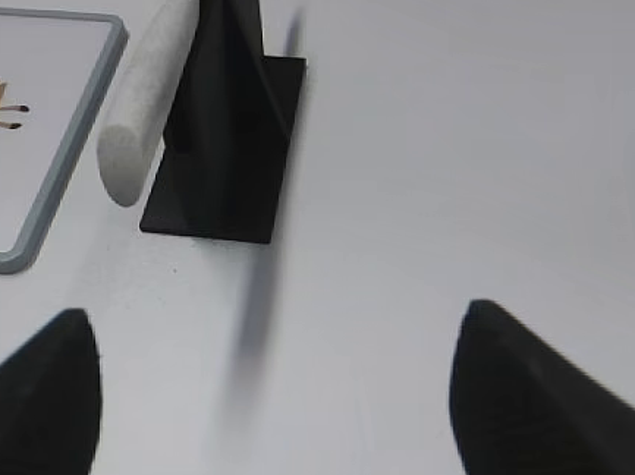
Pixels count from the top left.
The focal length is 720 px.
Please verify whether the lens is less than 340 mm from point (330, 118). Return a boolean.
False
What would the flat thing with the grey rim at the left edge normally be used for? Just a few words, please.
Possibly writing on, if it's a whiteboard, or holding things, if it's a tray.
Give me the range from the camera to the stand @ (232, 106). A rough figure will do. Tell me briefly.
Maybe 410 mm.
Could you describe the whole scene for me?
A pale, mostly empty surface fills the view, with a black object on a flat black base near the top left and a whitish, rounded cylinder leaning beside it. At the left edge is part of a white panel with a grey rim and a few small dark-tipped marks or items on it. Two blurry dark shapes, probably the gripper's fingers, poke in from the bottom corners.
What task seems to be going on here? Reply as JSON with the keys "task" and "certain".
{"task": "possibly approaching the whitish cylinder by the black stand; nothing is visibly being gripped", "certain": false}
